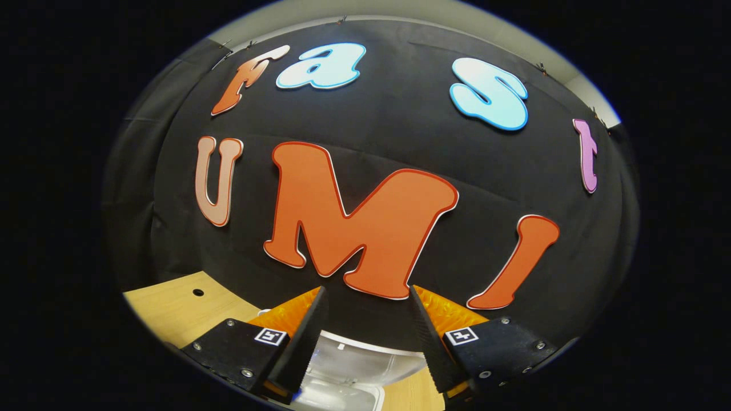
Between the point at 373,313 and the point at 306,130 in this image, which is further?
the point at 373,313

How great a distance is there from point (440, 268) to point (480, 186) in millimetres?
176

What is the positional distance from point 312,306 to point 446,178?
25.8cm

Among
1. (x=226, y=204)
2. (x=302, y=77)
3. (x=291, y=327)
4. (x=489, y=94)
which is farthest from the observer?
(x=226, y=204)

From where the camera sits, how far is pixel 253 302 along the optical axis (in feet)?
1.559

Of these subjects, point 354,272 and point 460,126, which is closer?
point 460,126

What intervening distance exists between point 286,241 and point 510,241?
1.467 feet

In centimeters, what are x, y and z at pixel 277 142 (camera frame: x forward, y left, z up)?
(30.9, 17.6, 15.1)

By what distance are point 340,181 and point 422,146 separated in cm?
14.7

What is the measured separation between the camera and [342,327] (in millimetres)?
399

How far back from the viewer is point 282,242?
0.355m

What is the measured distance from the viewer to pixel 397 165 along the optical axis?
0.268m

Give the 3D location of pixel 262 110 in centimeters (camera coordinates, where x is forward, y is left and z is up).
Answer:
(30.7, 23.8, 25.9)

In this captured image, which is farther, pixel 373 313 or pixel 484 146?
pixel 373 313

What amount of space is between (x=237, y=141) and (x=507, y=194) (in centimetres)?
58.2

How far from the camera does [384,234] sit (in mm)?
296

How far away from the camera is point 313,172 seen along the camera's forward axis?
299mm

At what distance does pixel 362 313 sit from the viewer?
14.39 inches

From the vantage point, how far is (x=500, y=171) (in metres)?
0.237

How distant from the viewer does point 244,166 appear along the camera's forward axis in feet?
1.117

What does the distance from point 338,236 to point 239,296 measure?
597 mm

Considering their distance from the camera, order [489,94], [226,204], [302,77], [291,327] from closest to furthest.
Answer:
[291,327] < [489,94] < [302,77] < [226,204]

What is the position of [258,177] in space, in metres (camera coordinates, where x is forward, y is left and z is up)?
(0.336, 0.231, 0.079)
